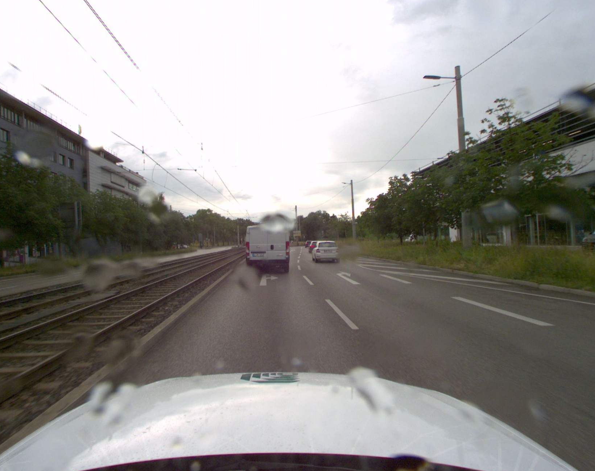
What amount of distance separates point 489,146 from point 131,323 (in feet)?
51.5

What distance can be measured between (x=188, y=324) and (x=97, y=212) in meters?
44.0

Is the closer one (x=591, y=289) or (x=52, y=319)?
(x=52, y=319)

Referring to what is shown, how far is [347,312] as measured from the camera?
7.45 metres

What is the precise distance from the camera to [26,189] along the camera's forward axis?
27.0 m

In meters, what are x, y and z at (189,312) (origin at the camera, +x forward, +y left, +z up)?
(7.33, 2.34, -1.63)

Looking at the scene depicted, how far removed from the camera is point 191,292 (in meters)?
9.68

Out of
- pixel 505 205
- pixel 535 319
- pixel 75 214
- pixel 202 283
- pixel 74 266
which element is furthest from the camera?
pixel 75 214

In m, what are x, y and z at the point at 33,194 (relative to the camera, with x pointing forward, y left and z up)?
(27.19, 22.01, 3.33)

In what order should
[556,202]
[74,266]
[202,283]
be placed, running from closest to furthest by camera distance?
[202,283]
[556,202]
[74,266]

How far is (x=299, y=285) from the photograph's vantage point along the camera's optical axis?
12.0 meters

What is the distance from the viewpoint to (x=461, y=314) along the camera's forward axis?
24.2ft

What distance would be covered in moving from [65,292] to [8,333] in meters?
6.61

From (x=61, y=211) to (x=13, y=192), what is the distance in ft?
27.0

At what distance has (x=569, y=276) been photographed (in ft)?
35.9

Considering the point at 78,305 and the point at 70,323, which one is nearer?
the point at 70,323

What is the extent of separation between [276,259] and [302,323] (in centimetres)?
910

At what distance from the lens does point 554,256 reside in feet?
38.4

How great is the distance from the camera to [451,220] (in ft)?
80.7

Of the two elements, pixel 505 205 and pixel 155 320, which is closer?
pixel 155 320

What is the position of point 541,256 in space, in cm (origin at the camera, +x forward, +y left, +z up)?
(1235, -788, -69)

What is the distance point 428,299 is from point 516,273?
5478 mm

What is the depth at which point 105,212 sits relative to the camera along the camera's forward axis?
144ft
